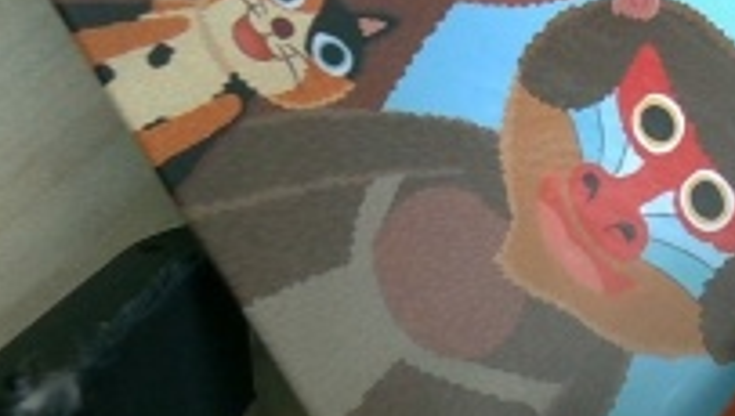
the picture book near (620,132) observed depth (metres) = 0.089
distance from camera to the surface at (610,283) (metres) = 0.087
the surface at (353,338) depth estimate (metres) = 0.074
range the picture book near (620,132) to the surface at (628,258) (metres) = 0.015
